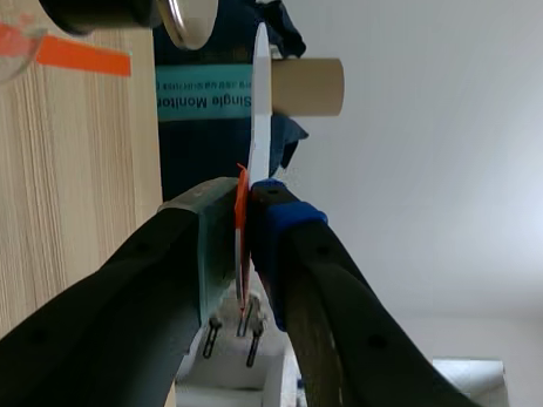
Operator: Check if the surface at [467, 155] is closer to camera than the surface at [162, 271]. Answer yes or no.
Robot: no
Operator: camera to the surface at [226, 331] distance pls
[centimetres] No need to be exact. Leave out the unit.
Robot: 252
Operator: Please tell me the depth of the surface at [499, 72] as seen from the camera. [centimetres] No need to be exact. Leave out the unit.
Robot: 107
